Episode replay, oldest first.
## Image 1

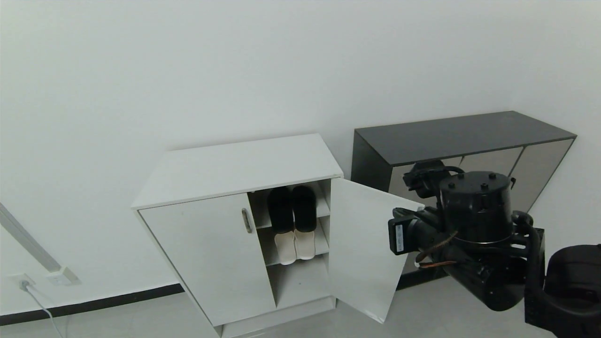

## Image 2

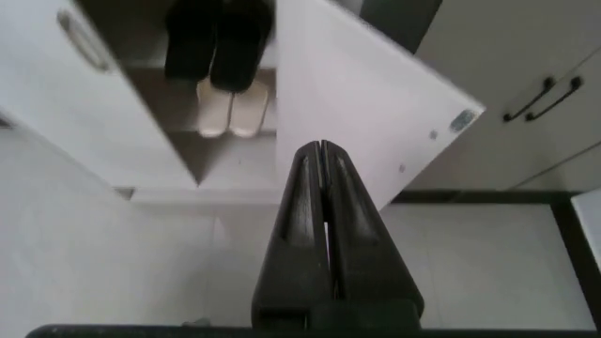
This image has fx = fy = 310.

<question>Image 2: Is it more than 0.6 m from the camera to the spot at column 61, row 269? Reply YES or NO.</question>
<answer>YES</answer>
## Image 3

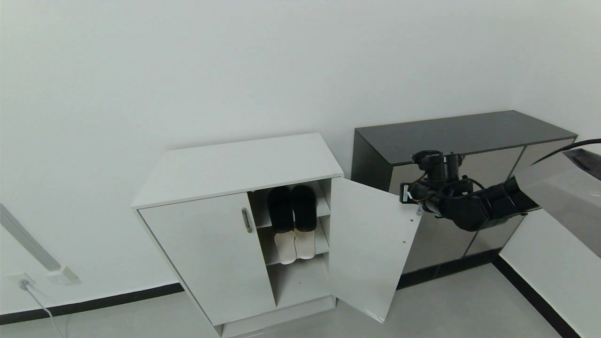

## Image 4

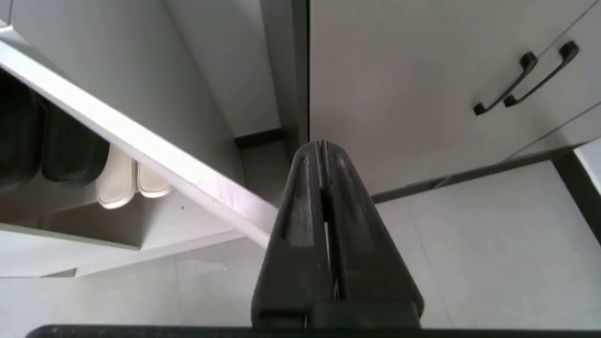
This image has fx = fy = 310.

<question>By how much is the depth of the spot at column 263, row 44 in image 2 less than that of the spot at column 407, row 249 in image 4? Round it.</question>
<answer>0.38 m</answer>
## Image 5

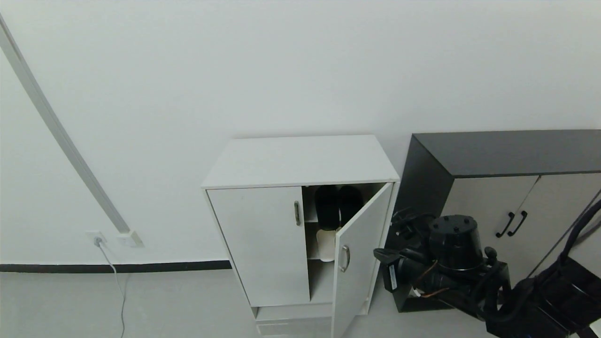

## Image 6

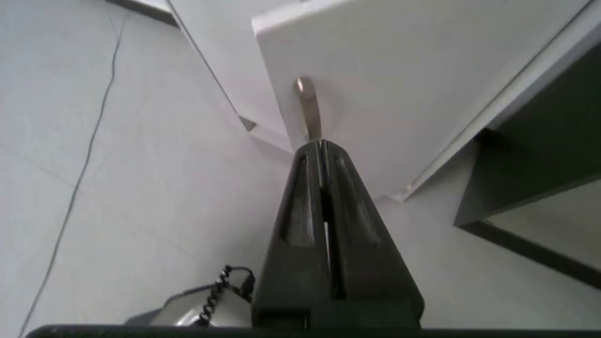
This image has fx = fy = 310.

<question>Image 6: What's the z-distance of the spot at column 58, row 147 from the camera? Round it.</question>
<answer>approximately 1.20 m</answer>
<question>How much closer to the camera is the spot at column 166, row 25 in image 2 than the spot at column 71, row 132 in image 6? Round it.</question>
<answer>0.61 m</answer>
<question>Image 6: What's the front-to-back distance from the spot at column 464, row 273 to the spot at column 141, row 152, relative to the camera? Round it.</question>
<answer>approximately 0.29 m</answer>
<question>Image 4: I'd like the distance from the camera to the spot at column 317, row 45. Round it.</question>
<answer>approximately 0.26 m</answer>
